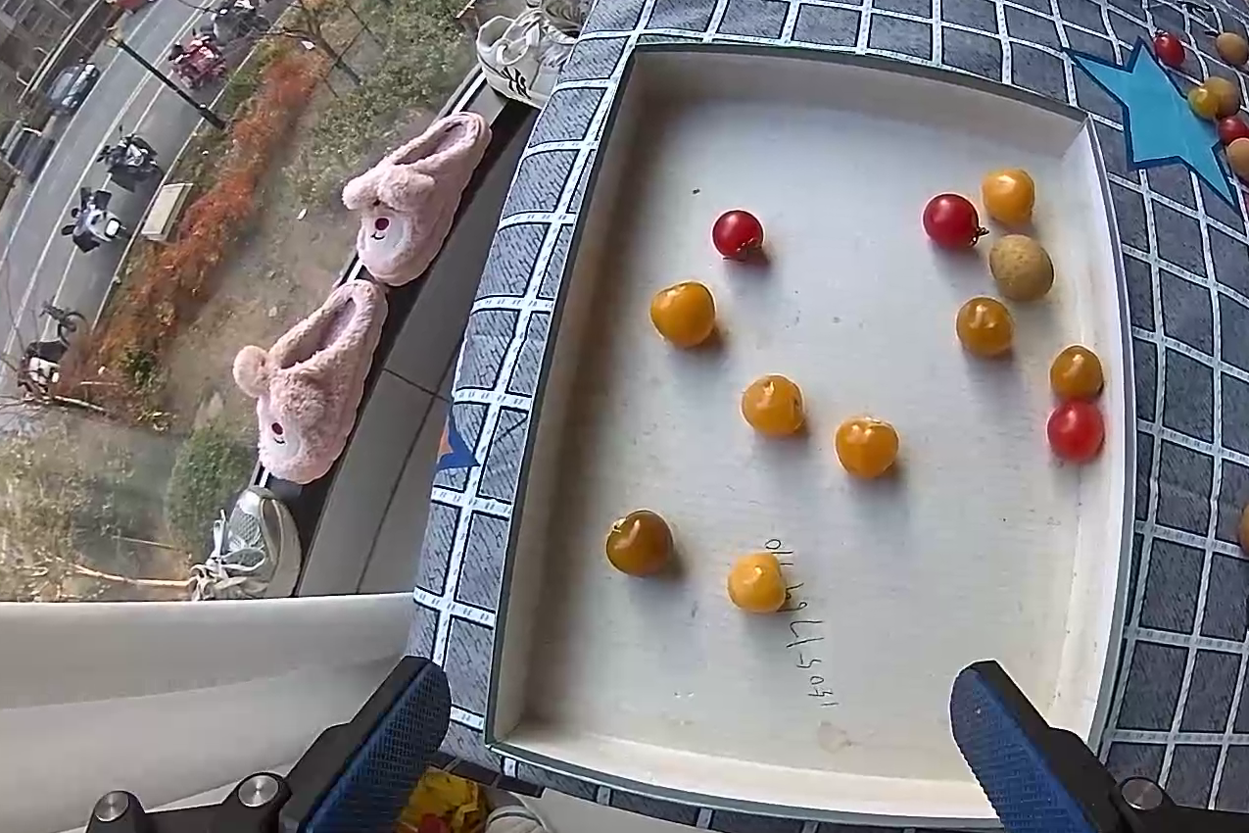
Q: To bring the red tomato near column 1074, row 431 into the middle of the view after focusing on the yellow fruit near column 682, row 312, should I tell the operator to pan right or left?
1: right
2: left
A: 1
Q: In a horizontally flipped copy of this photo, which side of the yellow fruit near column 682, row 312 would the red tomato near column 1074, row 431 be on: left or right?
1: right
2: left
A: 2
